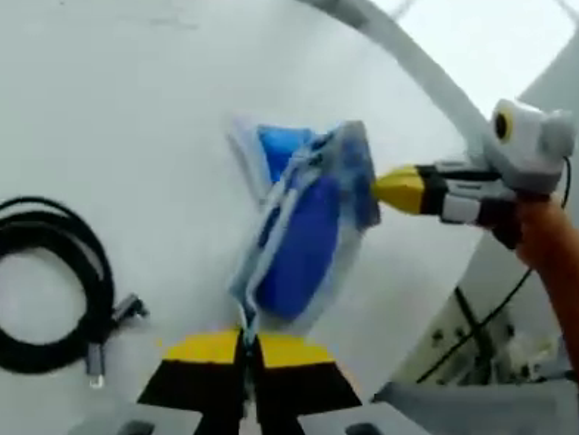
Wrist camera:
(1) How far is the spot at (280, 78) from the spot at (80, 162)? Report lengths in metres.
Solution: 0.377m
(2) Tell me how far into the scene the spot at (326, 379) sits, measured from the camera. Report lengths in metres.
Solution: 0.076m
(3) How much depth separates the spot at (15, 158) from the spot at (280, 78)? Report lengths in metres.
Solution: 0.325m
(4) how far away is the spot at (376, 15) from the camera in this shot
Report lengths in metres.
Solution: 2.169m
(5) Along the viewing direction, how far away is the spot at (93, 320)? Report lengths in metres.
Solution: 0.148m
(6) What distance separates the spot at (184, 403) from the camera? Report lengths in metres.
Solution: 0.063m
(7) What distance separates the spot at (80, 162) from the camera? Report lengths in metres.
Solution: 0.203m
